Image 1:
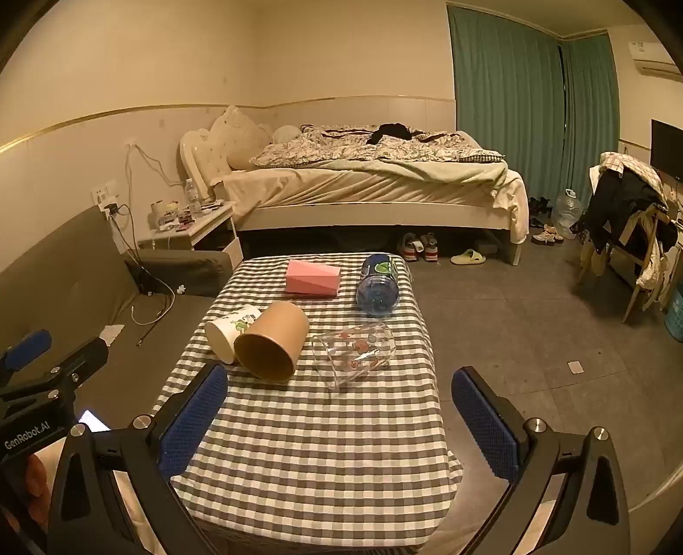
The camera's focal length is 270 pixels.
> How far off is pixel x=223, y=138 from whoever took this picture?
Approx. 170.4 centimeters.
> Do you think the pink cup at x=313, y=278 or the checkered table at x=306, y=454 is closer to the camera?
The checkered table.
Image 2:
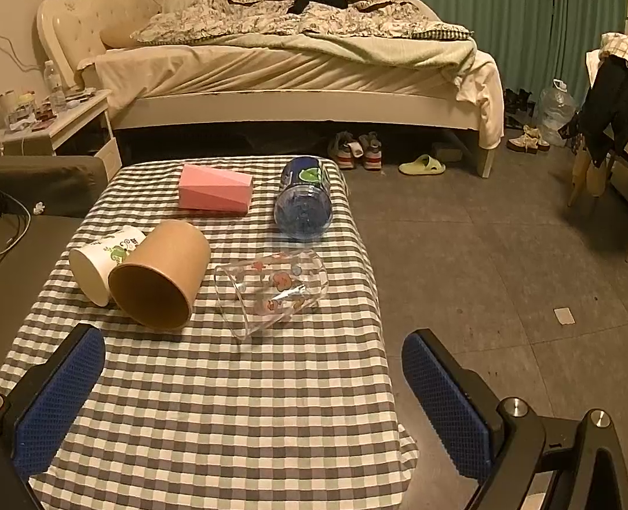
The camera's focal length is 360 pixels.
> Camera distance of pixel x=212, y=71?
Approx. 130.7 centimeters.
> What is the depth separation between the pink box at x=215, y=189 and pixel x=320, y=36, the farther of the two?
Approx. 82.7 centimeters.
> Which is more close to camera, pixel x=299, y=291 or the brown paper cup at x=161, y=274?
The brown paper cup at x=161, y=274.
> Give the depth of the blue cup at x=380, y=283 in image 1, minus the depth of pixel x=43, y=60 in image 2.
-67.9 centimeters.
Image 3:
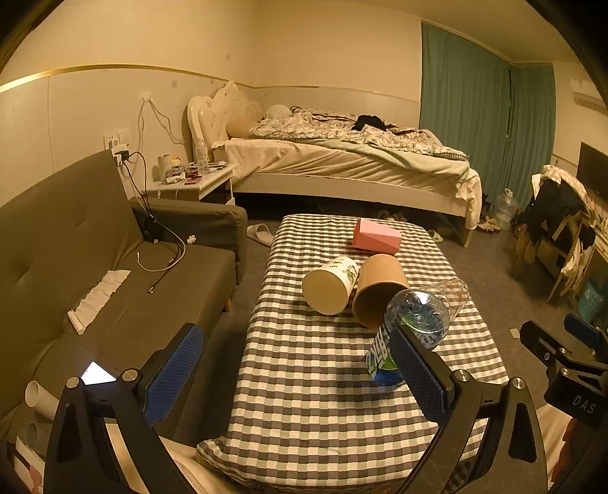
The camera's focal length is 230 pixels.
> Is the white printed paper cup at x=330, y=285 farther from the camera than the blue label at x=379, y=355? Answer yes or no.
Yes.
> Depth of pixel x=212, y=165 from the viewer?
Approx. 121.5 centimeters.
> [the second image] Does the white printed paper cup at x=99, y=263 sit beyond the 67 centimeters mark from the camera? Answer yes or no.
No.
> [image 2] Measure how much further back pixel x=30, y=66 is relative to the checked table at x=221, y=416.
Approx. 76.2 centimeters.
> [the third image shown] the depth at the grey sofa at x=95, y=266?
Approx. 63.1 centimeters.
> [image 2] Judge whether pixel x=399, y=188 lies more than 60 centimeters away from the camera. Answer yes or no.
Yes.
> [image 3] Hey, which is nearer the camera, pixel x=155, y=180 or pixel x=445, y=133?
Pixel x=155, y=180.
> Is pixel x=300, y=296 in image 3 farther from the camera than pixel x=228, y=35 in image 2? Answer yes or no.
No.
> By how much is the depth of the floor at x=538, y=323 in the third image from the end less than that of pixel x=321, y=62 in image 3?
97.3 centimeters.
